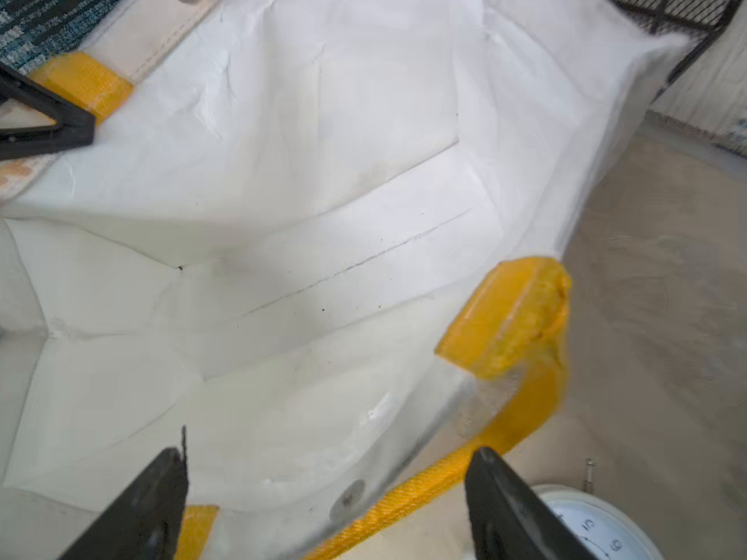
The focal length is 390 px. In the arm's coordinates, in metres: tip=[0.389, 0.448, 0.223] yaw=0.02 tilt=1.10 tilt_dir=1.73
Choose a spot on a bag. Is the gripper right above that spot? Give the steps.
Bag: at (259, 213)
Going straight down, the gripper lands at: (406, 521)
Offset right in the image ≈ -0.088 m
Offset up in the image ≈ 0.192 m
Image right, in the arm's axes = (cos(yaw), sin(yaw)) = (cos(0.02), sin(0.02)) = (1.000, 0.020)
Image up, in the arm's axes = (-sin(yaw), cos(yaw)) = (-0.020, 1.000)
Move = offset right × image right + offset up × image up = -0.088 × (1.000, 0.020) + 0.192 × (-0.020, 1.000) = (-0.092, 0.190) m
Goal = tip + move = (0.389, 0.448) + (-0.092, 0.190) = (0.297, 0.638) m
Distance to move = √((-0.092)² + 0.190²) = 0.211 m
Lined up (within 0.02 m)? 0.211 ≥ 0.02, so no
